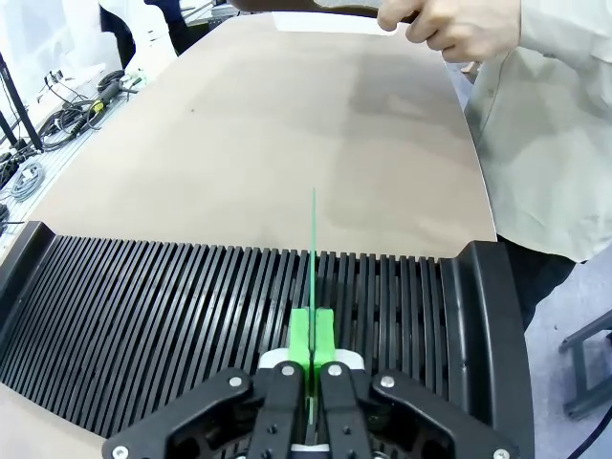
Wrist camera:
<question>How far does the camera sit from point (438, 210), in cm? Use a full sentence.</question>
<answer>The depth of point (438, 210) is 32.1 centimeters.</answer>
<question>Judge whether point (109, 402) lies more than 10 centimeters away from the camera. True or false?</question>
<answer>true</answer>
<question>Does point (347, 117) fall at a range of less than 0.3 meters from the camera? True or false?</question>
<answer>false</answer>
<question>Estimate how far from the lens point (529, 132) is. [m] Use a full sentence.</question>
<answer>The depth of point (529, 132) is 0.339 meters.</answer>
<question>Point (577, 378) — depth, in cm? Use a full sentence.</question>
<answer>The distance from the camera to point (577, 378) is 87.4 centimeters.</answer>
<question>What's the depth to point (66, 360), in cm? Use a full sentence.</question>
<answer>The depth of point (66, 360) is 22.7 centimeters.</answer>
